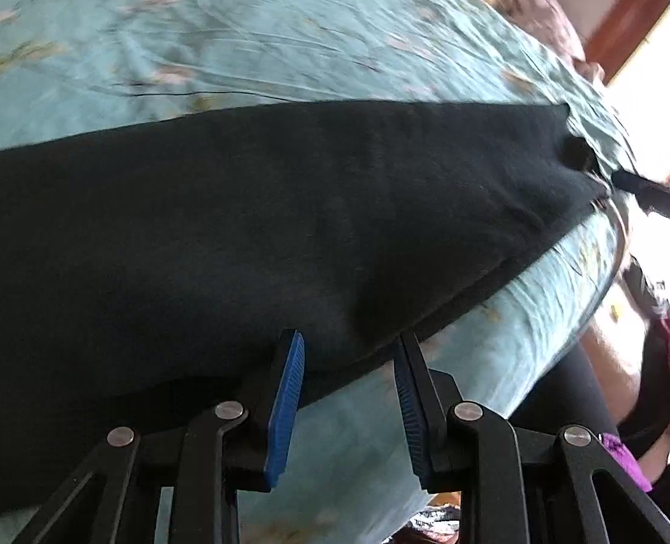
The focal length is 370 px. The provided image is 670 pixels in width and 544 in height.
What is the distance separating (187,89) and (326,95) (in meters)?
0.099

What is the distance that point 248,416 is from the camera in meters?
0.080

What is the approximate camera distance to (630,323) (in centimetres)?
81.7

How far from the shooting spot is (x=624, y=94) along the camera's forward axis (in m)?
1.366

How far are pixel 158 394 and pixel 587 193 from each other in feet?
1.031

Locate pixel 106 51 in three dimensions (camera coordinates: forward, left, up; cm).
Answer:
(21.1, 18.4, 16.9)

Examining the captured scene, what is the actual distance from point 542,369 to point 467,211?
10.9 cm

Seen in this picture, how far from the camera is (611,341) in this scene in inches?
29.26

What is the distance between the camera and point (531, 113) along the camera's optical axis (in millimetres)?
263

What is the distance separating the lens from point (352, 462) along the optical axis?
0.475ft

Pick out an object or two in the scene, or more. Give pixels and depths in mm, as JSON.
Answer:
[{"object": "light blue floral sheet", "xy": [213, 23], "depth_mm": 255}]

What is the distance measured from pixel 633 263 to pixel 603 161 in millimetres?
827

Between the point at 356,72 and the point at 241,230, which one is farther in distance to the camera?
the point at 356,72

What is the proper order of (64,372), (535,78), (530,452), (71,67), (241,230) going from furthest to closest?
(535,78)
(71,67)
(241,230)
(64,372)
(530,452)

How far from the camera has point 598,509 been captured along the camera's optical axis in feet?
0.148

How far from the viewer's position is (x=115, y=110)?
0.194 m

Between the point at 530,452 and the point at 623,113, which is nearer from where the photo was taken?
the point at 530,452

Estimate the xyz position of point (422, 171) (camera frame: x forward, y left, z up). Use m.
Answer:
(0.199, -0.049, 0.057)
